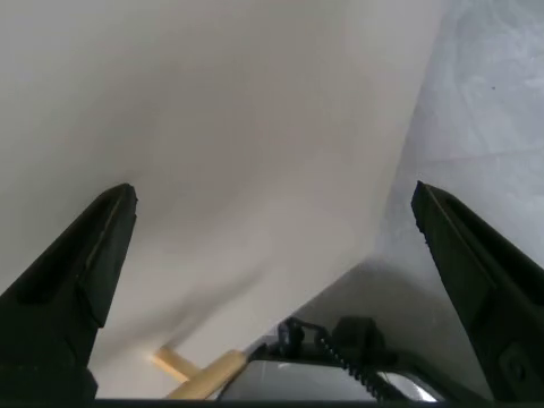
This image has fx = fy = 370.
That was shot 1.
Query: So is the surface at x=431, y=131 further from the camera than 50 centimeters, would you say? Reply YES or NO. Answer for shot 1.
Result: YES
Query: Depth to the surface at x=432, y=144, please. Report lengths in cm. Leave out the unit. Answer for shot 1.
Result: 67.4
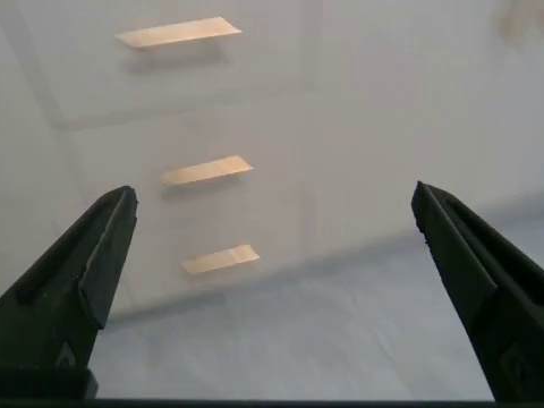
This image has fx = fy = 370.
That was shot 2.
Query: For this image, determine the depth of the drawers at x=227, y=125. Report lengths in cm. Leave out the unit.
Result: 66.6
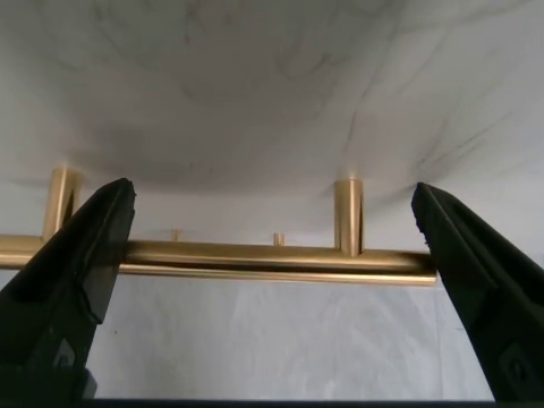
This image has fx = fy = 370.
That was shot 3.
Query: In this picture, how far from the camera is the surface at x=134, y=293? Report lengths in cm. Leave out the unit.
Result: 52.3
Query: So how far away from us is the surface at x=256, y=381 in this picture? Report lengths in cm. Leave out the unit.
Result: 51.9
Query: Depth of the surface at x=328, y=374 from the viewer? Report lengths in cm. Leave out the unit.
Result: 53.0
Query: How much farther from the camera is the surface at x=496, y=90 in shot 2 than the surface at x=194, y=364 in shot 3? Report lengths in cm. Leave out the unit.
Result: 32.8
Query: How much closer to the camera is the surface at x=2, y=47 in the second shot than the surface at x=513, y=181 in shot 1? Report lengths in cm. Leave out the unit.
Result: 14.9
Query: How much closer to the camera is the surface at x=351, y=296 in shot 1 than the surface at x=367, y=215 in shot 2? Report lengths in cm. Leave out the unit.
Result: 20.5
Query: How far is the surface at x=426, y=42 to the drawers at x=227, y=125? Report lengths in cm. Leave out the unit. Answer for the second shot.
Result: 40.8
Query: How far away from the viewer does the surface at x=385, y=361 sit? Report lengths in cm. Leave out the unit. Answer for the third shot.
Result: 54.0
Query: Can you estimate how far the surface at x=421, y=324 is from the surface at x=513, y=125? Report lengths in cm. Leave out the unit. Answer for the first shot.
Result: 38.3
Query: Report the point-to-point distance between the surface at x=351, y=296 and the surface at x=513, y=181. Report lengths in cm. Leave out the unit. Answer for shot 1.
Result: 35.3
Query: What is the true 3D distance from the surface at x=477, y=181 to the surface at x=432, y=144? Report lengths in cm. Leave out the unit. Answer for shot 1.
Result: 9.6
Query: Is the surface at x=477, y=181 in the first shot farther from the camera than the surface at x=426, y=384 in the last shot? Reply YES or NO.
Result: YES
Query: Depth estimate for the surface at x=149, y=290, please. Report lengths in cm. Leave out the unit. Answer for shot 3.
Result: 52.6
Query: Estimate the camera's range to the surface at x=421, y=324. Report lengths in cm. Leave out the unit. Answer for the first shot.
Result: 71.4
